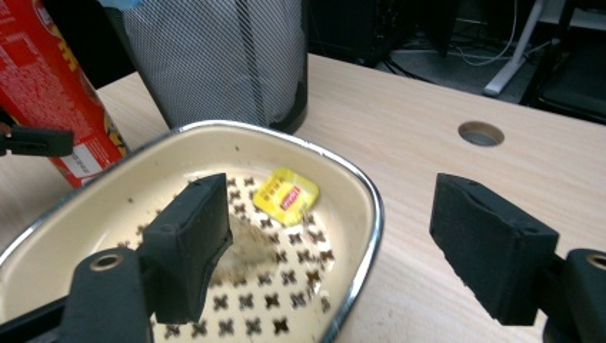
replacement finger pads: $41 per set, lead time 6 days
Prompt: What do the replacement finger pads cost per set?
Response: $41 per set

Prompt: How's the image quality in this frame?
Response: It's a bit soft and grainy, but the main objects are still easy to make out.

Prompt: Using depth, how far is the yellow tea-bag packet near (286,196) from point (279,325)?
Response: About 2.7 inches.

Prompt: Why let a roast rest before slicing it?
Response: Resting helps the meat hold on to its juices when you cut it.

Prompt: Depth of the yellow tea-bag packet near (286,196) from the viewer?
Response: About 6.8 inches.

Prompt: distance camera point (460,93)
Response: About 16.9 inches.

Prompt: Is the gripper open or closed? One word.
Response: Open

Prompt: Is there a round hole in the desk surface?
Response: Yes, there's a round hole in the desk toward the right.

